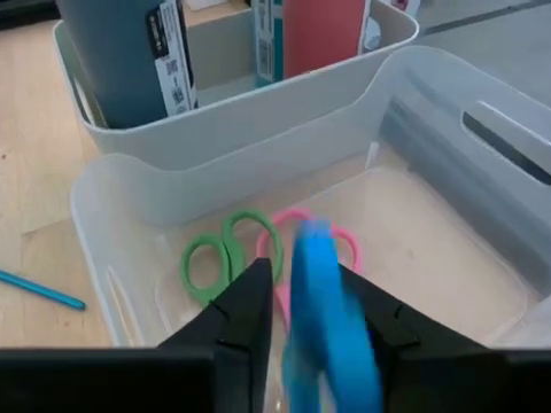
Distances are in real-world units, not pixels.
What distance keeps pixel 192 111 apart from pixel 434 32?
2397 mm

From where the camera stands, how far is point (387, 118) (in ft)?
0.77

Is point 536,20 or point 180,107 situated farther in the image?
point 536,20

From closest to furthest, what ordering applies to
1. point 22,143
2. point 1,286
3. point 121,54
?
point 121,54 < point 1,286 < point 22,143

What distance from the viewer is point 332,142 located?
22.4cm

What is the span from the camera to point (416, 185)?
9.54 inches

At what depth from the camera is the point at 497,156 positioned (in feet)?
0.64

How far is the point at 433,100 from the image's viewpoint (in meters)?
0.21

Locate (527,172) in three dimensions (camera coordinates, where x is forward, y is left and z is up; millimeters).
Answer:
(183, -120, 16)

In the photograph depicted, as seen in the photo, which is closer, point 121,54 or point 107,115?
point 121,54

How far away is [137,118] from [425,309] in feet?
0.56

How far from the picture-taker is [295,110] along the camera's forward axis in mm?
192

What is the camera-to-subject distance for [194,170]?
0.19 m

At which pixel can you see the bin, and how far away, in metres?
[484, 171], 0.204 metres

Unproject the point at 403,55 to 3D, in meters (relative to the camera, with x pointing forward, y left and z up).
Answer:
(0.201, -0.068, 0.081)

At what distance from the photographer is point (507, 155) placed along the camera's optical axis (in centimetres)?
18.8

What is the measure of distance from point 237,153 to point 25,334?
143 mm

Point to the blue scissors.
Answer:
(330, 321)
